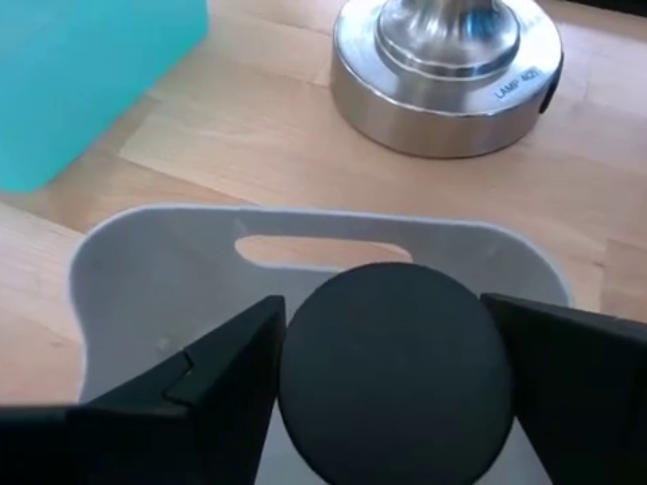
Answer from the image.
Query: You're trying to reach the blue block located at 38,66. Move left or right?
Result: left
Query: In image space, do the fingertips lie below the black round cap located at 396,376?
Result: no
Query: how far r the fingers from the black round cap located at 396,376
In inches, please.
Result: approximately 1.2 inches
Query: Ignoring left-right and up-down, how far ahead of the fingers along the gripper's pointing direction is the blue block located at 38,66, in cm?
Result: approximately 11.4 centimeters
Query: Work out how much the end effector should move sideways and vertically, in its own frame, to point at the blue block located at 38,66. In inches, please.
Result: left 5.9 inches and up 2.4 inches
